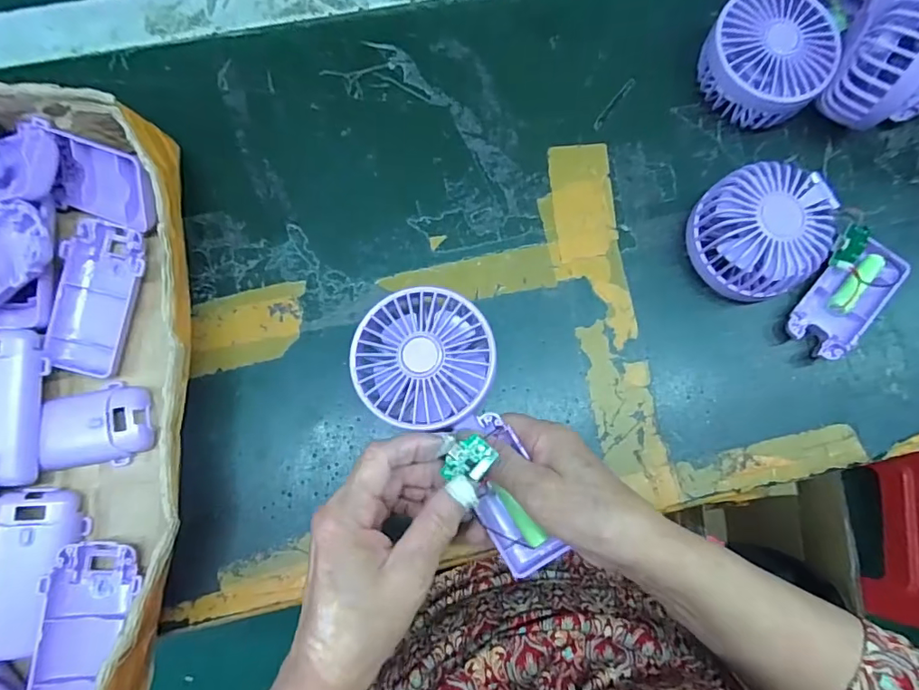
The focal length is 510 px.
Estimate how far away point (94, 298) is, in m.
0.307
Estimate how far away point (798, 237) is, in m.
0.322
